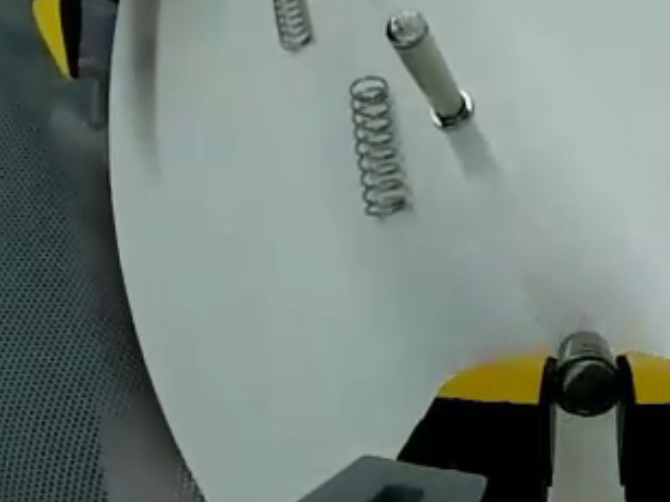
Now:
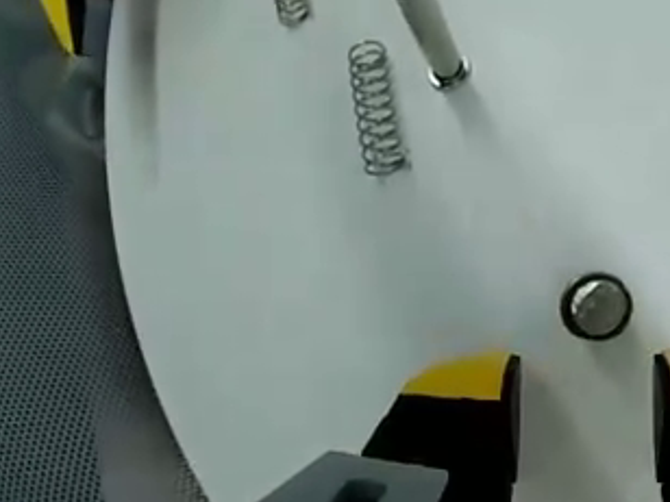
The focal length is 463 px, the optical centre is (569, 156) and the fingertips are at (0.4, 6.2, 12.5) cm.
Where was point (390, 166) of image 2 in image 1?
[391, 207]
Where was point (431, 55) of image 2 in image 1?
[433, 97]
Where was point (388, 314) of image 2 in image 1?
[389, 347]
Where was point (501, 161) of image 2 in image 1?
[504, 198]
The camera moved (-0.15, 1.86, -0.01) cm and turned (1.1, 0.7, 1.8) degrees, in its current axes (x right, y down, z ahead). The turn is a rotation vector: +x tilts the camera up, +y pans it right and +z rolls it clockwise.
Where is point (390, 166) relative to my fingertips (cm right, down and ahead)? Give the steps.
In image 1: (391, 207)
Lens distortion: small
Without the rotation = (391, 207) rotated by (-1.1, -0.7, -1.8) degrees = (386, 222)
Shift in y = 222 − 166 = 56 px
Pixels from centre = 222 − 156 = 66 px
Depth = (focal length × move down − pixels from centre × move ahead) / shift = (463 × 1.86 − 66 × (-0.01)) / 56 = (861.18 − (-0.66)) / 56 = 861.84 / 56 = 15.4 cm
Right of the camera ≈ -6.3 cm
Down from the camera ≈ 0.4 cm
Offset = (right, down, depth) − fingertips = (-6.3, 0.4, 15.4) − (0.4, 6.2, 12.5) = (-6.7, -5.8, 2.9) cm
Between the fingers? no
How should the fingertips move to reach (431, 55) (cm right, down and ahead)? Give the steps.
In image 1: (433, 97)
Lens distortion: small
Without the rotation = (433, 97) rotated by (-1.1, -0.7, -1.8) degrees = (425, 110)
Shift in y = 110 − 55 = 55 px
Pixels from centre = 110 − 156 = -46 px
Depth = (focal length × move down − pixels from centre × move ahead) / shift = (463 × 1.86 − (-46) × (-0.01)) / 55 = (861.18 − 0.46) / 55 = 860.72 / 55 = 15.6 cm
Right of the camera ≈ -4.9 cm
Down from the camera ≈ -3.6 cm
Offset = (right, down, depth) − fingertips = (-4.9, -3.6, 15.6) − (0.4, 6.2, 12.5) = (-5.3, -9.8, 3.1) cm
Between the fingers? no
